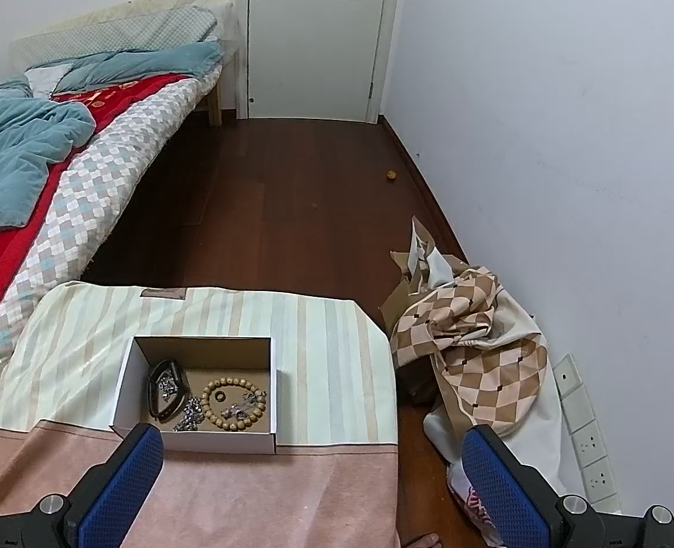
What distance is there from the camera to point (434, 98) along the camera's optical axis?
1.48m

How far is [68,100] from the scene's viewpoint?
50.04 inches

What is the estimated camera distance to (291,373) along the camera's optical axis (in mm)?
454

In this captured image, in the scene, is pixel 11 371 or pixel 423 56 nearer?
pixel 11 371

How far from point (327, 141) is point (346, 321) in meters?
1.75

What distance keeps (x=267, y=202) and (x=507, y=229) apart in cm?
97.4

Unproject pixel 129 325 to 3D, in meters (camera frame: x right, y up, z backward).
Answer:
(-0.305, -0.069, -0.464)

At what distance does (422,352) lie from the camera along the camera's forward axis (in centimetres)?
73.0

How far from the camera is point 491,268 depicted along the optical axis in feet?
3.62

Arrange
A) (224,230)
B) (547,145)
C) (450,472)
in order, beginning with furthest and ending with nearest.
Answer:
1. (224,230)
2. (547,145)
3. (450,472)

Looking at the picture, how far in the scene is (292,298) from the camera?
0.55 metres

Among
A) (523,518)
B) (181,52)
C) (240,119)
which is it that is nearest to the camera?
(523,518)

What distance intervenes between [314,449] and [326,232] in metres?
1.10

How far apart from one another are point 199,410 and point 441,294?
62.6 centimetres

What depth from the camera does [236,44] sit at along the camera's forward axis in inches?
70.24

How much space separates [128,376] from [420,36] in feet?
6.32

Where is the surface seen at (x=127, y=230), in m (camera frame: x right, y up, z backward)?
(-0.849, 0.204, -1.298)

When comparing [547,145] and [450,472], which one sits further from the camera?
[547,145]

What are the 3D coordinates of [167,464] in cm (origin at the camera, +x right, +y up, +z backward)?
(-19.6, -21.6, -34.1)

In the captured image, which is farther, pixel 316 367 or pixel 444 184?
pixel 444 184

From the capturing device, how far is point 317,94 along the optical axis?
2174 millimetres

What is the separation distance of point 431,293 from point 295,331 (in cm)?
47.9

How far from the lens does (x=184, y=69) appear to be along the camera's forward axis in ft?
4.60
